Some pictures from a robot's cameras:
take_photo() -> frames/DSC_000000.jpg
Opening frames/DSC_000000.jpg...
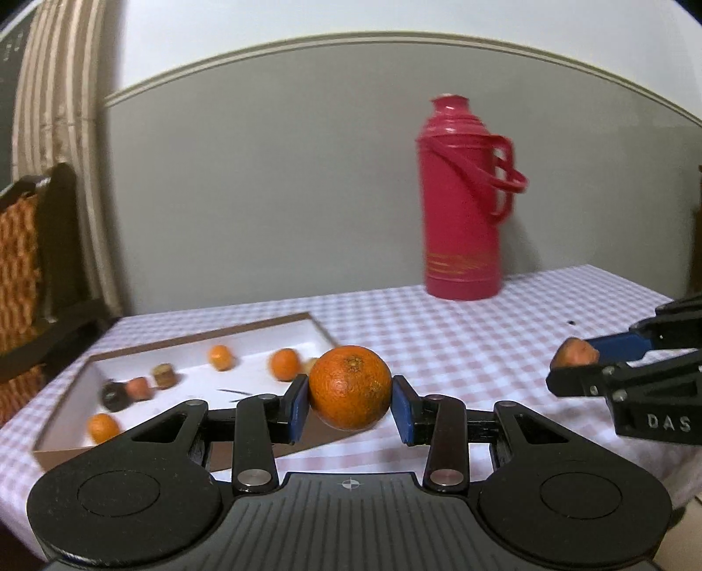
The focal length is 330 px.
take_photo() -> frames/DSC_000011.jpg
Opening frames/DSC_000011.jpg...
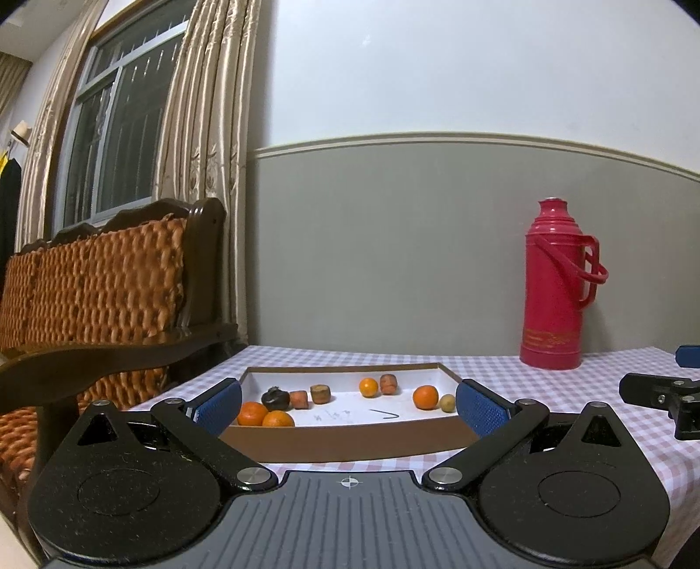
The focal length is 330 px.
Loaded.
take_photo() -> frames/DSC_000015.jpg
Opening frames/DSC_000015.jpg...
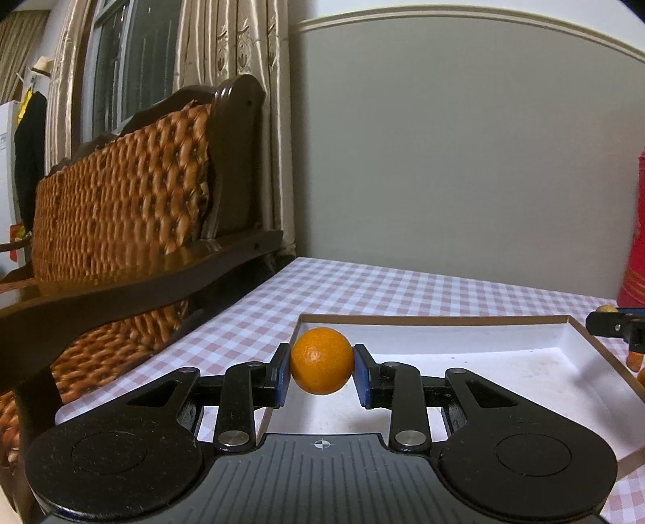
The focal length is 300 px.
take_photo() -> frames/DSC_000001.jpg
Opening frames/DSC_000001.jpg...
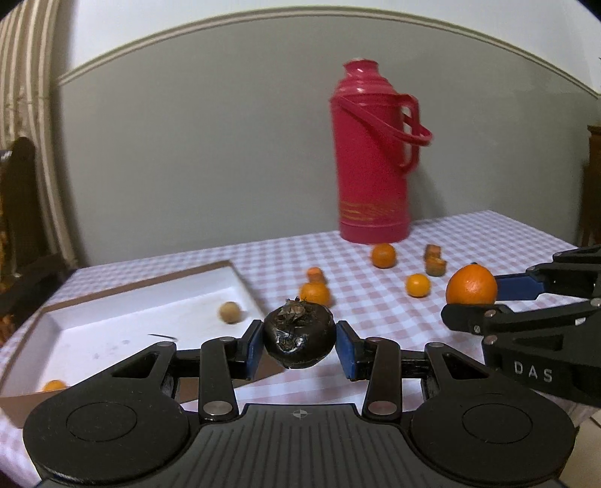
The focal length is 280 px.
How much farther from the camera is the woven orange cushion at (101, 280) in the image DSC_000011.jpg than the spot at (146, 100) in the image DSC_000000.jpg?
9.5 inches.

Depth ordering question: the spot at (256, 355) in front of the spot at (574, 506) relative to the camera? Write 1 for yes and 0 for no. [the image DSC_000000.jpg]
0

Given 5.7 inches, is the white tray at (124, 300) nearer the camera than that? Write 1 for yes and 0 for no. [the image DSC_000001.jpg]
0

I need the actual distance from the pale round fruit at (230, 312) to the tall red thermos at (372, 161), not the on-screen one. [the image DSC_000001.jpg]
14.2 inches.

